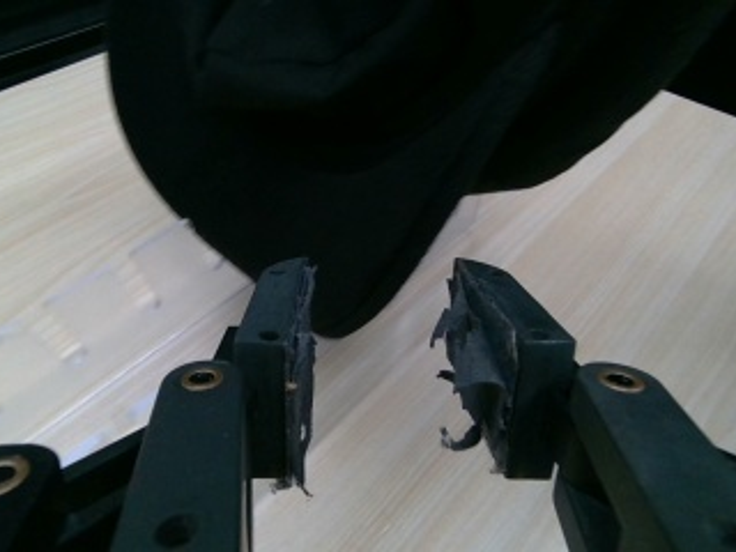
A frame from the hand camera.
### Could you estimate how far the black cloth bag @ x=348, y=127 is from the camera (inches)? Digits only.
6

### Is it the case that point x=323, y=24 lies farther from the camera than point x=129, y=224? Write 1 for yes and 0 for no.
0

### What's the depth to point x=371, y=42 (inches)? Digits only.
5

### Depth of point x=240, y=221 from the viewer (inches)? Digits only.
8

### quick q: point x=155, y=240 farther from cam than point x=675, y=392? Write 1 for yes and 0 for no.
0

### How far does point x=629, y=217 lie from the point of view of this shot (inches)? Digits only.
13

